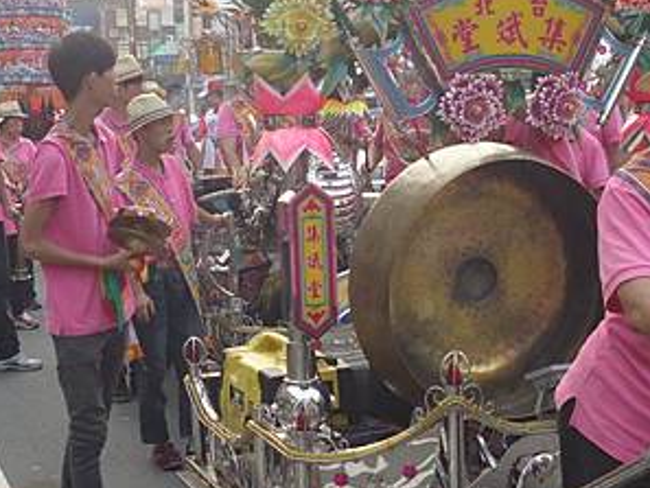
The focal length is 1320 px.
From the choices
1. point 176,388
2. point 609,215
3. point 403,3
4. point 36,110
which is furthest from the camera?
point 36,110

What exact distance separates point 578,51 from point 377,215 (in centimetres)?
101

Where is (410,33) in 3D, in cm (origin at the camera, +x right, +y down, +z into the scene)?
(28, -70, 437)

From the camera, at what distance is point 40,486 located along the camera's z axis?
6.20 m

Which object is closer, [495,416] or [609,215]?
[609,215]

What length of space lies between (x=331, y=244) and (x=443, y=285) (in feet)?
1.22

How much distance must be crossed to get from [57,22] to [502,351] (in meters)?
27.2

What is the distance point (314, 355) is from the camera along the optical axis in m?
4.29

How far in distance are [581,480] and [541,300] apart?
1.48 meters

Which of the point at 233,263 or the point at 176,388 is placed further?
the point at 176,388

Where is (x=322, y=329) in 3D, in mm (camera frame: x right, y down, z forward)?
(-6, 264, 4081)

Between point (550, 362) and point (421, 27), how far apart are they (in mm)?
1182

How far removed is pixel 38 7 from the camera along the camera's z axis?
3014 cm

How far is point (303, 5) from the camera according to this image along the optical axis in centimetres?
434

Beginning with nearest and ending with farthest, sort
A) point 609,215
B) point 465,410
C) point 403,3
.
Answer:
point 609,215, point 465,410, point 403,3

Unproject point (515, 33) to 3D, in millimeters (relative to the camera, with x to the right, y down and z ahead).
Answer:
(639, -705, 4405)

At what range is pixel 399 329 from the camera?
401cm

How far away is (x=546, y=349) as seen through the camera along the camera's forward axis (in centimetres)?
425

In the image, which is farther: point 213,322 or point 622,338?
point 213,322

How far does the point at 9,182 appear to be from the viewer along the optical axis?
10457mm

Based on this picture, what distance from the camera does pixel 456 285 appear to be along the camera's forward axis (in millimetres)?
4107

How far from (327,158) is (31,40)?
25.4m

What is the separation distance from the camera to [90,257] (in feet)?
15.8
